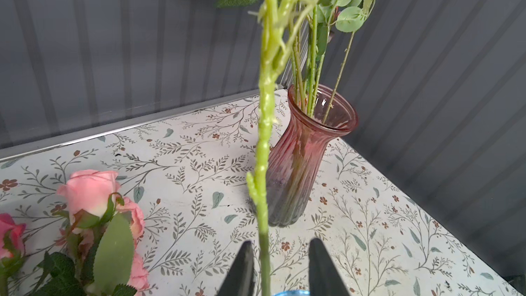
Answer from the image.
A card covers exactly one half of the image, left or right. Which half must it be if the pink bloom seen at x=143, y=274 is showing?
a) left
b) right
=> b
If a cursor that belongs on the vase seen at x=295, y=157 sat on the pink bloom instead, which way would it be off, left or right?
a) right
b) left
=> b
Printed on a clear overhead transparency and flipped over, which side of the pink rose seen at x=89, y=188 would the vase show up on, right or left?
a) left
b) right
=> a
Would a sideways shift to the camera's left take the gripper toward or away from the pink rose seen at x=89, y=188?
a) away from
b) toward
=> b
